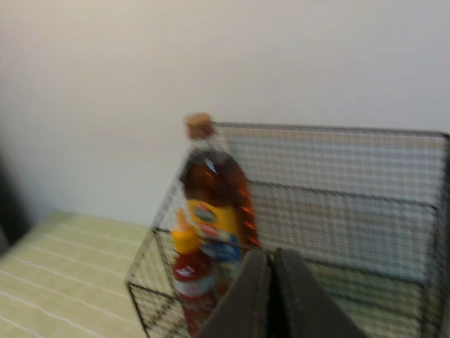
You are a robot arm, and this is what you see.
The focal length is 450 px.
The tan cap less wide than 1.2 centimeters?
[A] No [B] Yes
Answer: [A]
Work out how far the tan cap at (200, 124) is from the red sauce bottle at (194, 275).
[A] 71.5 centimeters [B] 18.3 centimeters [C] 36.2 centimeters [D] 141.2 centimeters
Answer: [B]
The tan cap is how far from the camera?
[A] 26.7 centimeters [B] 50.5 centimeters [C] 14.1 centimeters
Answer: [B]
